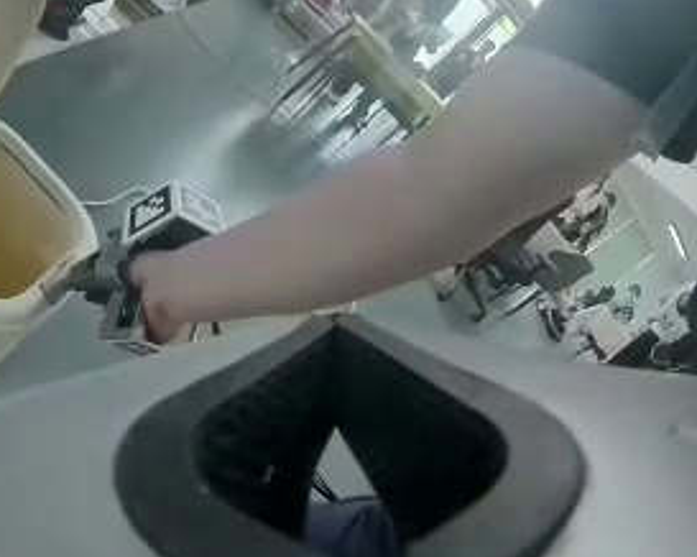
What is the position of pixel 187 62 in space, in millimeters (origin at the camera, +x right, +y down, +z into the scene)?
(-834, -1054, 1647)

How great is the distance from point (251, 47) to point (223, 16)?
0.385 m

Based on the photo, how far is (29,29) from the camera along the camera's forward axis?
28.3 cm

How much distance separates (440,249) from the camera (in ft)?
0.972

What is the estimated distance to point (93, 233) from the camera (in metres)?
0.469

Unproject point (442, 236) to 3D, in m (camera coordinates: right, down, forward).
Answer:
(0.070, -0.029, 0.287)

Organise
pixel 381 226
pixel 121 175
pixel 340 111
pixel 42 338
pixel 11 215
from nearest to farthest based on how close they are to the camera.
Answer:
pixel 381 226 < pixel 11 215 < pixel 42 338 < pixel 121 175 < pixel 340 111

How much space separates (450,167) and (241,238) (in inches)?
6.95

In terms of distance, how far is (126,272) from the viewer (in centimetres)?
34.8

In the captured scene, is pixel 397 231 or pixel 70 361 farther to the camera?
pixel 70 361

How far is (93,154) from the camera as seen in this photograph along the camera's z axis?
969 millimetres

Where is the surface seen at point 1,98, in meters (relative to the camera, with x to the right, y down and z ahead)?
(-0.963, -0.411, 0.749)

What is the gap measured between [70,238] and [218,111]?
56.93 inches

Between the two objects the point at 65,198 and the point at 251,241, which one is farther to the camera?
the point at 65,198

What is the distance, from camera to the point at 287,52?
2974mm

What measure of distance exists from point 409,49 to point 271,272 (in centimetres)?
241.7

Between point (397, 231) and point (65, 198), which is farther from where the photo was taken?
point (65, 198)

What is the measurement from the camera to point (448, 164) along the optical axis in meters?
0.260

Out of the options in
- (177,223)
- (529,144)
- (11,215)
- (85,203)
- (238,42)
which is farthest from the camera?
(238,42)

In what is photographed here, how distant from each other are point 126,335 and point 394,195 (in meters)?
0.277

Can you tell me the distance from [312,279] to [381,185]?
92 millimetres

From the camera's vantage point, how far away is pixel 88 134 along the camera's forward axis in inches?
38.43

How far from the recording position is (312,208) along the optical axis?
0.297m
